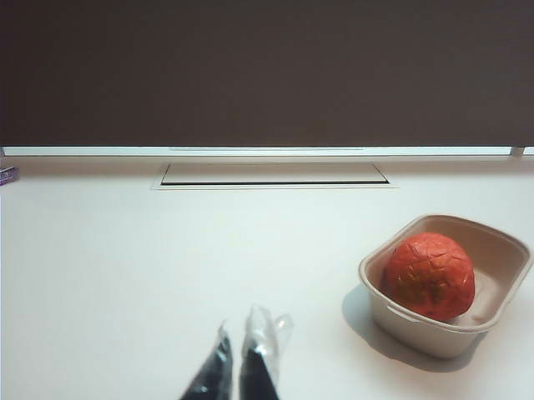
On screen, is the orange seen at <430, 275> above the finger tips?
yes
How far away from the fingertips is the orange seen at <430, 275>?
25.7 cm
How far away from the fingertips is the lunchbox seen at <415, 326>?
23.3 cm
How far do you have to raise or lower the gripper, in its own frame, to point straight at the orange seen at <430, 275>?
down: 12.5 cm
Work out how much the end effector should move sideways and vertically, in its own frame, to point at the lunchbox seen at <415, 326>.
right: 11.5 cm / down: 14.4 cm
